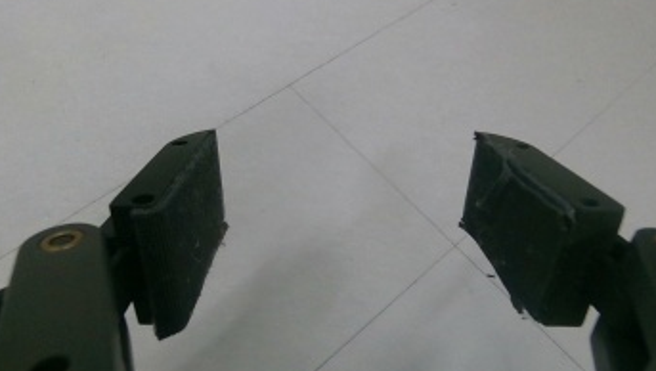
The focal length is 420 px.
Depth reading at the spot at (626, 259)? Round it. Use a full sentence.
The depth at the spot at (626, 259) is 7 cm.
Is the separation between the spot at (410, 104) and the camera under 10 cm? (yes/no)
No
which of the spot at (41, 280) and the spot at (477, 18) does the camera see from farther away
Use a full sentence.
Comparing the spot at (477, 18) and the spot at (41, 280), the more distant object is the spot at (477, 18).
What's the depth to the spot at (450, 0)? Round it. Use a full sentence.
The depth of the spot at (450, 0) is 21 cm.
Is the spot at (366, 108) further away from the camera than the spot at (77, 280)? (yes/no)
Yes
